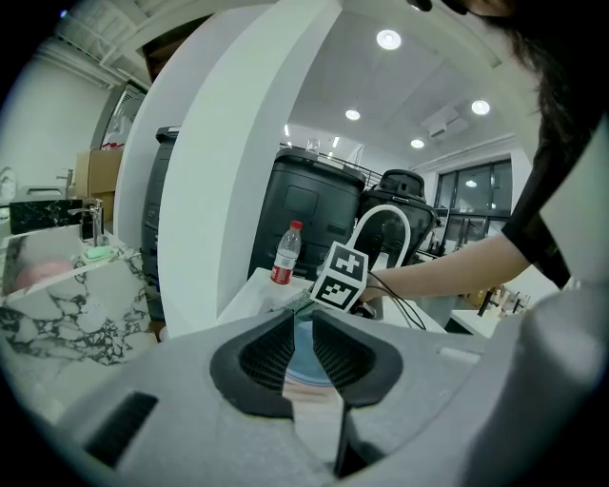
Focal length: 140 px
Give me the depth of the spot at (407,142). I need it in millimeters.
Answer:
That's 4168 mm.
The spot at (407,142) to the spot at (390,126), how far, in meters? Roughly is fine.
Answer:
1.00 m
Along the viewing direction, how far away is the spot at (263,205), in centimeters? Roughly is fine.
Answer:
71 cm, roughly.
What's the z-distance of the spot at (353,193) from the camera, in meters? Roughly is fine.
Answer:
It's 0.76 m away.
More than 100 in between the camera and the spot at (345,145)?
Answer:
yes
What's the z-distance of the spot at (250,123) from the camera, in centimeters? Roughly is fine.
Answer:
That's 25 cm.
